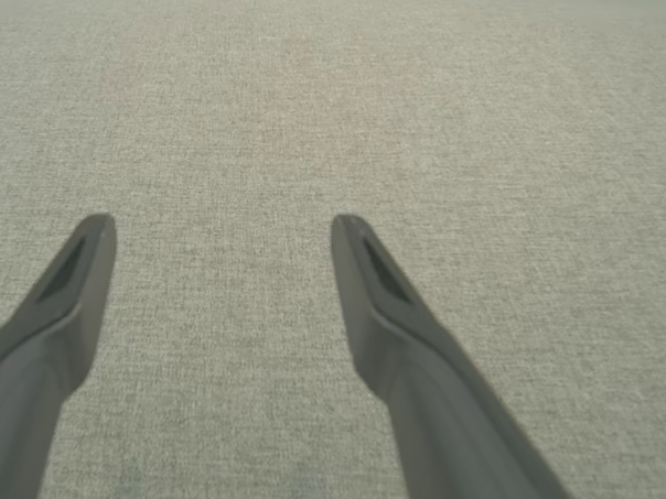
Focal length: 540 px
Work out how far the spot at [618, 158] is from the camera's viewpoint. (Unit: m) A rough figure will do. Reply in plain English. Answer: Looking through the camera, the spot at [618, 158] is about 0.27 metres away.
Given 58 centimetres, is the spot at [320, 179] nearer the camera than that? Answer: yes
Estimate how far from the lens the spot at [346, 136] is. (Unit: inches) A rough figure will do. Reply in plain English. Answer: Relative to the camera, the spot at [346, 136] sits at a depth of 10 inches.
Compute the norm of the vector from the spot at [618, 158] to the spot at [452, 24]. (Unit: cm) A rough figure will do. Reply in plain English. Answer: Taking depth into account, the spot at [618, 158] and the spot at [452, 24] are 15 centimetres apart.
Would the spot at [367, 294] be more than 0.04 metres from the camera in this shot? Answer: yes
